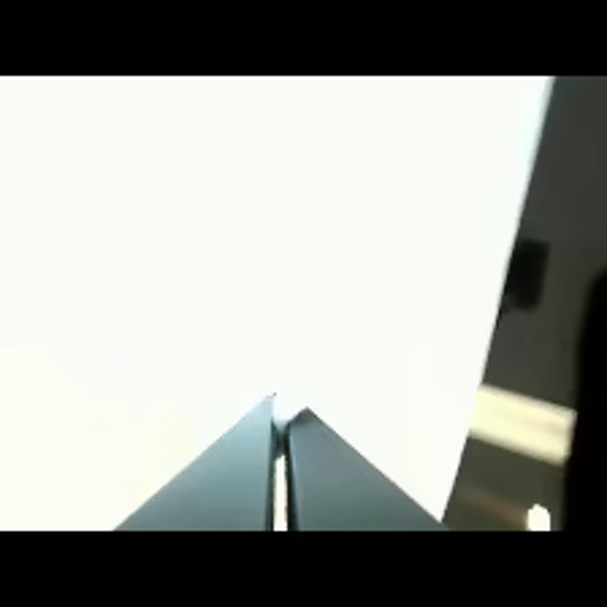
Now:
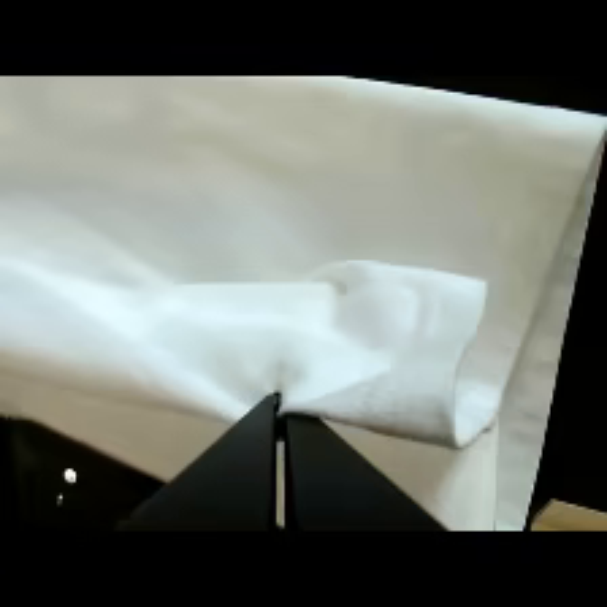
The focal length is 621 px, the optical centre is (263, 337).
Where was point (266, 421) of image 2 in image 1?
on the gripper
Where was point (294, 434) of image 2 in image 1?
on the gripper
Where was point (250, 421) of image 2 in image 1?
on the gripper
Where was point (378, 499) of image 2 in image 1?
on the gripper
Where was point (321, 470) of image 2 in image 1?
on the gripper
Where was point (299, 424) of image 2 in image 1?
on the gripper
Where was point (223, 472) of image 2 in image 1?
on the gripper
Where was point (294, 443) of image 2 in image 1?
on the gripper
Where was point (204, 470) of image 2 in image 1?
on the gripper
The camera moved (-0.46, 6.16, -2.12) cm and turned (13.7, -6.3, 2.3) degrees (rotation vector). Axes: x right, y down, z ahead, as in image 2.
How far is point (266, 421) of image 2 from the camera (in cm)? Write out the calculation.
Match in image 1: it moves with the camera, so can't triangulate
Depth by eye ≈ 14.5 cm
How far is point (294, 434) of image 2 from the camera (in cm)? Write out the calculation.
Match in image 1: it moves with the camera, so can't triangulate
Depth by eye ≈ 13.9 cm
